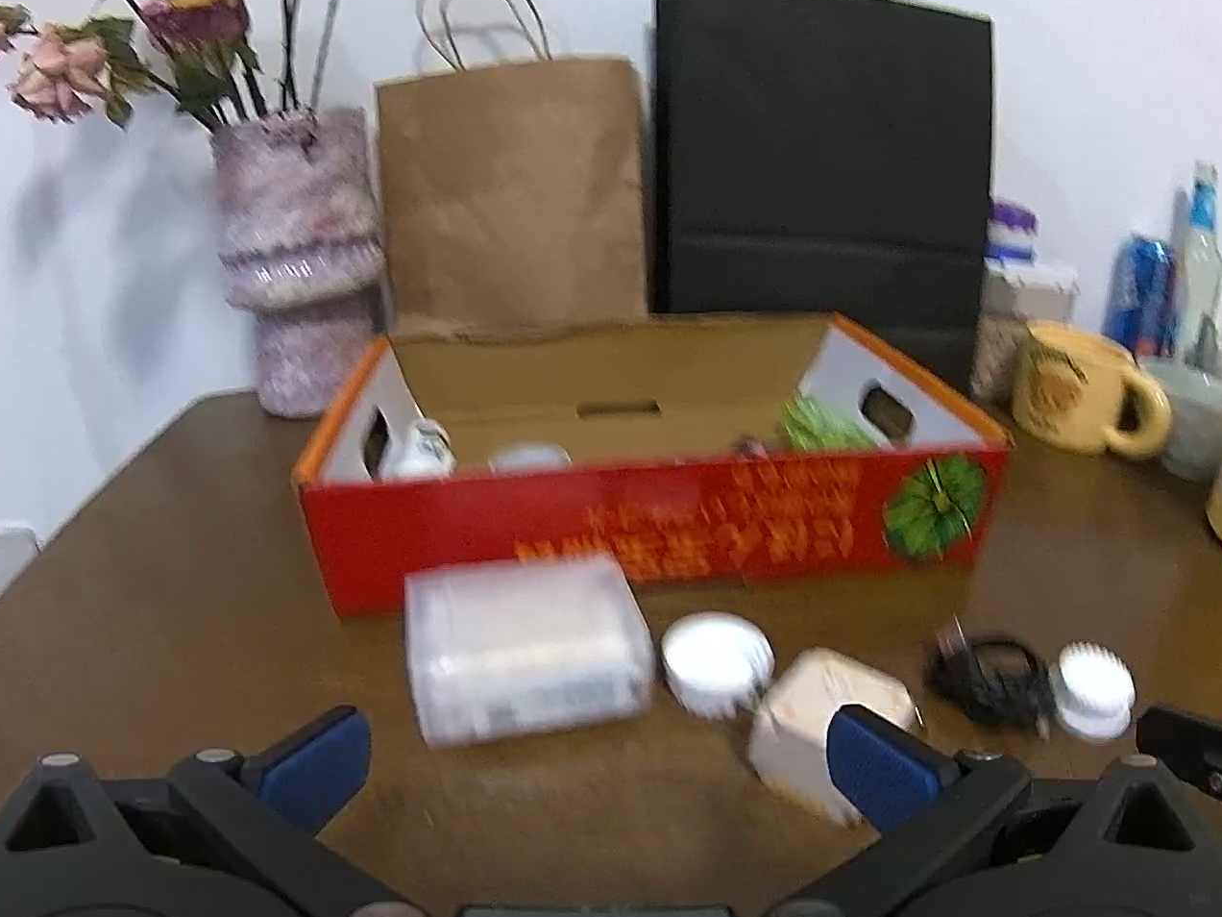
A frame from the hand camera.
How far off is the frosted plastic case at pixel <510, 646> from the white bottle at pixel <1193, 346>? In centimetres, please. Approximately 79.8 cm.
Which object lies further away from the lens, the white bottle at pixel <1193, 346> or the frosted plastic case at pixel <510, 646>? The white bottle.
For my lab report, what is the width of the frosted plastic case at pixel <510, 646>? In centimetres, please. Approximately 8.3 cm.
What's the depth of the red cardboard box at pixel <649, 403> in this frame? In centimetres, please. Approximately 51.5 cm.
